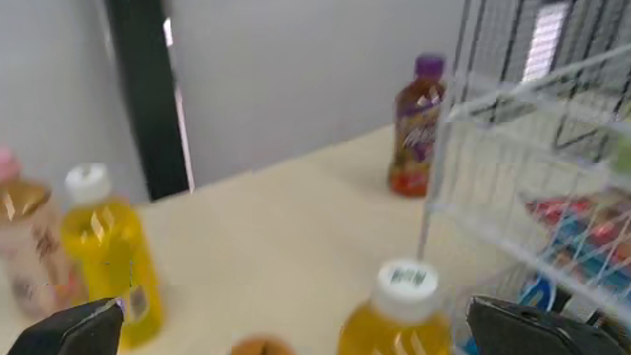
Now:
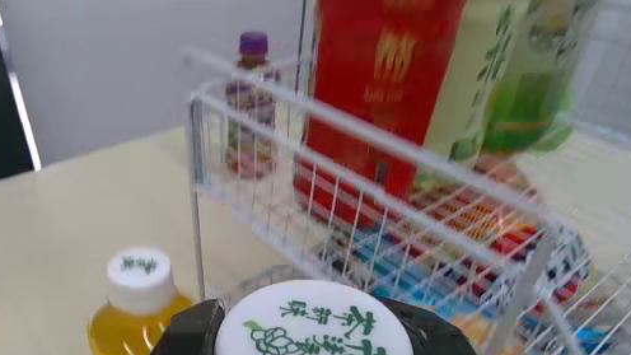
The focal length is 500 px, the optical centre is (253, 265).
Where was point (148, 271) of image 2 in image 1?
[416, 283]
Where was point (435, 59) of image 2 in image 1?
out of view
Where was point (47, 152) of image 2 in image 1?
[200, 172]
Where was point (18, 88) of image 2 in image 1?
[181, 109]
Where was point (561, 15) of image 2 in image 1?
out of view
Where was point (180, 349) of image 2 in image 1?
on the gripper
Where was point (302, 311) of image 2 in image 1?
moved
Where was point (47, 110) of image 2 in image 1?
[204, 131]
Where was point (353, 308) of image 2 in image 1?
on the gripper
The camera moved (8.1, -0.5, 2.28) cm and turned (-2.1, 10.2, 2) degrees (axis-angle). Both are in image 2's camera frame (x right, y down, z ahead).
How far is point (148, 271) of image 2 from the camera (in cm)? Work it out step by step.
In image 1: (416, 283)
Lens distortion: small
Corrected for the turn = (416, 283) rotated by (2.1, -10.2, -2) degrees = (322, 260)
Disparity in x = 322 - 148 = 174 px
Pixels from centre = 322 - 253 = 69 px
Depth = (focal length * move right - pixels from centre * move ahead) / disparity = (500 * 8.1 - 69 * 2.28) / 174 = (4050 - 157.32) / 174 = 3892.68 / 174 = 22.4 cm
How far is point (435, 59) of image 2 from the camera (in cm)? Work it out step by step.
In image 1: out of view, so can't triangulate
Depth: about 19.3 cm
